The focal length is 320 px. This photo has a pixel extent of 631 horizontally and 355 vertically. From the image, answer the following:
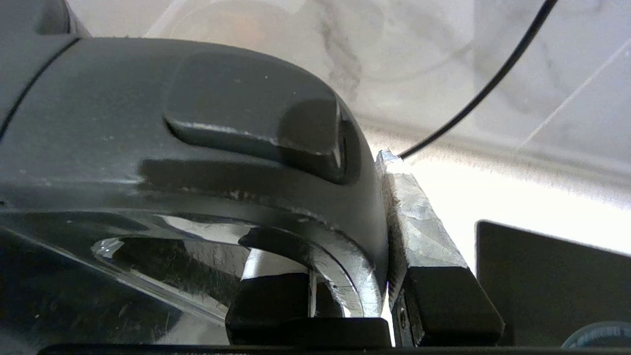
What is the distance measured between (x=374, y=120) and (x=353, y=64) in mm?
82

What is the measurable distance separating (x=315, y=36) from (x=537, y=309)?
0.37 m

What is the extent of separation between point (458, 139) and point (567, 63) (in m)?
0.13

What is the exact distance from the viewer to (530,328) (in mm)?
330

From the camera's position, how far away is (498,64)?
0.29 m

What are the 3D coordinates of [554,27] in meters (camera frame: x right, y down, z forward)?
(0.194, -0.126, 0.257)

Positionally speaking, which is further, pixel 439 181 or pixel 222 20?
pixel 439 181

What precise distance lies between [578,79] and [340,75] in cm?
22.2

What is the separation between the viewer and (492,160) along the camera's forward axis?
15.68 inches

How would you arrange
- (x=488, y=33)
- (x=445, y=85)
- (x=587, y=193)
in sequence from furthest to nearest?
(x=587, y=193)
(x=445, y=85)
(x=488, y=33)

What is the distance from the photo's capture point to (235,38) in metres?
0.33

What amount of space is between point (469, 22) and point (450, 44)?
0.02 m

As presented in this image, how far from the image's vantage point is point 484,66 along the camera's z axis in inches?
11.76

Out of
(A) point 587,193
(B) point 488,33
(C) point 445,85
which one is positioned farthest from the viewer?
(A) point 587,193

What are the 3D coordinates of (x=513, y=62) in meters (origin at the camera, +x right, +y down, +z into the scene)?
(0.147, -0.089, 0.236)

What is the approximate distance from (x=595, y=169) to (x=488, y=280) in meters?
0.19

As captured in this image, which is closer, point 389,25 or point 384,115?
point 389,25

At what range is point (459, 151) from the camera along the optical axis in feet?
1.31

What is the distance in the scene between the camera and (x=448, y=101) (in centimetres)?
34.1

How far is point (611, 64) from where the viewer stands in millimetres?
273

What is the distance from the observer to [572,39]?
26.2cm

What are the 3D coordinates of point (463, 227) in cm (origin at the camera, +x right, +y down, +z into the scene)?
(17.8, 5.4, 38.7)

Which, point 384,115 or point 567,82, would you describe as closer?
point 567,82
